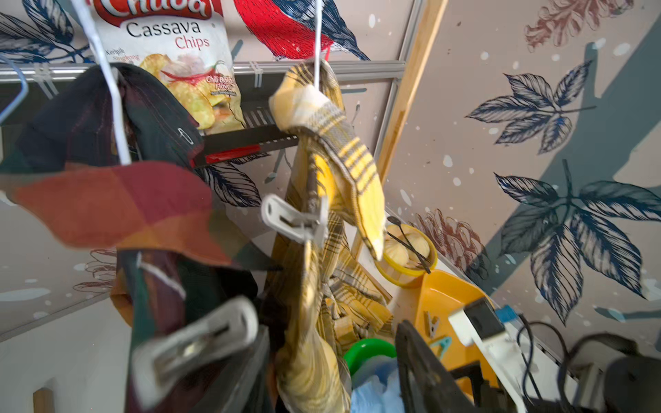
Between the spot at pixel (467, 110) and the spot at pixel (493, 349), what's closest to the camera?
Answer: spot at pixel (493, 349)
What's the distance to the spot at pixel (201, 119) from the camera position? Use cm. Digits only.
Answer: 32.9
Does the spot at pixel (372, 249) fall at a range of less than 40 cm from the camera? (yes/no)
Answer: yes
From this vantage point, how far off is the spot at pixel (79, 65)? Use cm. Digits only.
Answer: 30.9
How far is the spot at pixel (597, 353) away from the spot at pixel (493, 349)? Use cm. Digits only.
Answer: 57.3
Which is more close to camera, the spot at pixel (597, 353) or the spot at pixel (85, 116)?
Answer: spot at pixel (85, 116)
So how far is the spot at pixel (79, 65) from the spot at pixel (467, 110)? Use cm. Digits only.
Answer: 74.9
